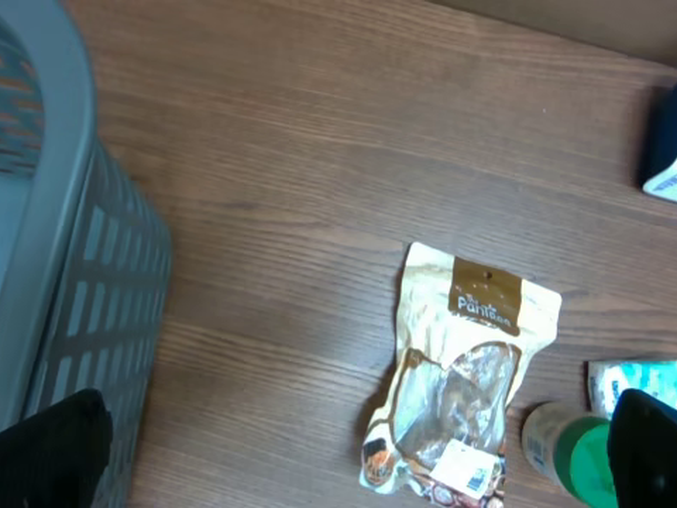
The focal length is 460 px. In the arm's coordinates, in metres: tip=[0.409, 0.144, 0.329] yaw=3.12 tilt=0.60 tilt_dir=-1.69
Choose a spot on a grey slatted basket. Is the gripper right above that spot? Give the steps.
Grey slatted basket: at (28, 240)
Where the gripper would land: (312, 343)
Offset right in the picture: about -0.100 m
Offset up in the picture: about 0.047 m
Picture right, in the arm's axes = (cos(yaw), sin(yaw)) = (cos(3.12), sin(3.12)) = (-1.000, 0.022)
Picture up, in the arm's axes = (-sin(yaw), cos(yaw)) = (-0.022, -1.000)
Move = offset right * picture right + offset up * picture up = -0.100 * (-1.000, 0.022) + 0.047 * (-0.022, -1.000) = (0.099, -0.049) m
Goal = tip + move = (0.409, 0.144) + (0.099, -0.049) = (0.508, 0.095) m
Distance to move = sqrt(0.099^2 + (-0.049)^2) = 0.110 m
Lined up (within 0.02 m)? 0.110 >= 0.02, so no
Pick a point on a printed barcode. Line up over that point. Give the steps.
Printed barcode: at (473, 486)
Where the gripper would land: (312, 343)
Offset right in the picture: about 0.138 m
Offset up in the picture: about -0.117 m
Picture right, in the arm's axes = (cos(yaw), sin(yaw)) = (cos(3.12), sin(3.12)) = (-1.000, 0.022)
Picture up, in the arm's axes = (-sin(yaw), cos(yaw)) = (-0.022, -1.000)
Move = offset right * picture right + offset up * picture up = 0.138 * (-1.000, 0.022) + (-0.117) * (-0.022, -1.000) = (-0.135, 0.120) m
Goal = tip + move = (0.409, 0.144) + (-0.135, 0.120) = (0.274, 0.264) m
Distance to move = sqrt((-0.135)^2 + 0.120^2) = 0.181 m
Lined up before moving (within 0.02 m)? 0.181 >= 0.02, so no
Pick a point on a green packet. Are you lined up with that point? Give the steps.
Green packet: at (652, 376)
Where the gripper would land: (312, 343)
Offset right in the picture: about 0.304 m
Offset up in the picture: about -0.026 m
Picture right, in the arm's axes = (cos(yaw), sin(yaw)) = (cos(3.12), sin(3.12)) = (-1.000, 0.022)
Picture up, in the arm's axes = (-sin(yaw), cos(yaw)) = (-0.022, -1.000)
Move = offset right * picture right + offset up * picture up = 0.304 * (-1.000, 0.022) + (-0.026) * (-0.022, -1.000) = (-0.303, 0.033) m
Goal = tip + move = (0.409, 0.144) + (-0.303, 0.033) = (0.106, 0.177) m
Distance to move = sqrt((-0.303)^2 + 0.033^2) = 0.305 m
Lined up (within 0.02 m)? 0.305 >= 0.02, so no
